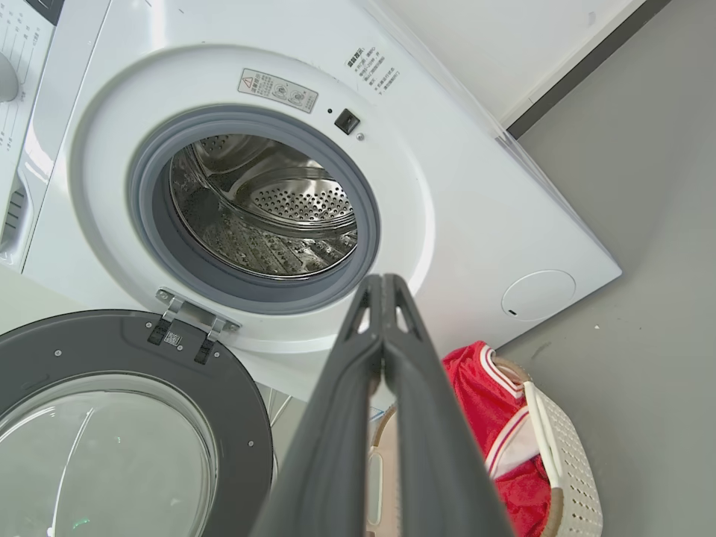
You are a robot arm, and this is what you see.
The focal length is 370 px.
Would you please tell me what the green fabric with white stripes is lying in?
The striped fabric is red, and it's in a basket.
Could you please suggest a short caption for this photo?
Gripper near an open washing machine
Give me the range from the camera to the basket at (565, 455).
Around 40.0 cm.
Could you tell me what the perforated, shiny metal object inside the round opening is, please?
A washing machine drum
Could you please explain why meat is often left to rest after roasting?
Resting lets the juices settle, so the meat loses less moisture when it is sliced.
